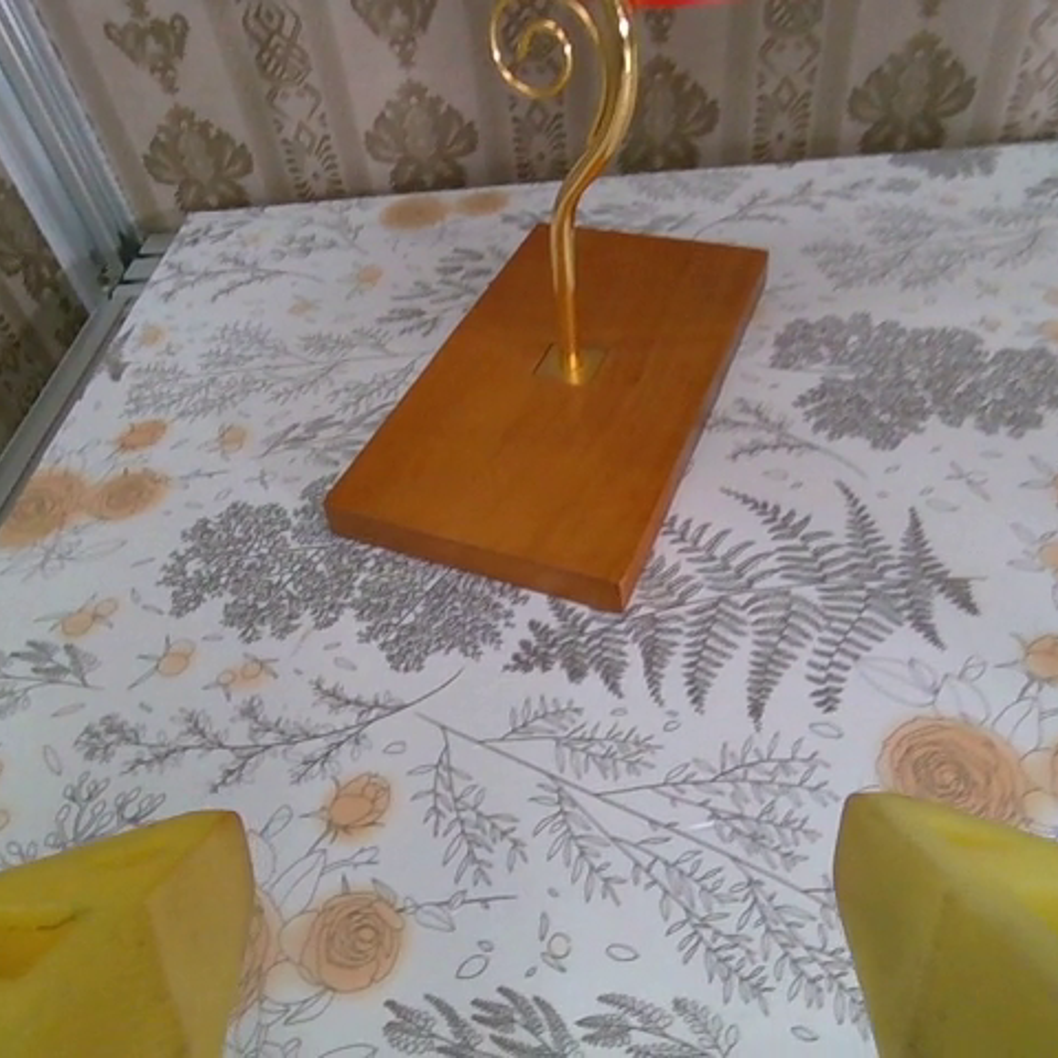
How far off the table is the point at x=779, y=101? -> 1 in.
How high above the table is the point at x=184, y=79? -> 3 in.
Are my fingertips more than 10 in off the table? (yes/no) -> No.
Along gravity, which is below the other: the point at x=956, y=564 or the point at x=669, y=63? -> The point at x=956, y=564.
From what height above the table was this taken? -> 10 in.
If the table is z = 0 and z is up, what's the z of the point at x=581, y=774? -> 0 in.
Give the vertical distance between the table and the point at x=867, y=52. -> 2 in.
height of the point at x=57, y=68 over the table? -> 3 in.
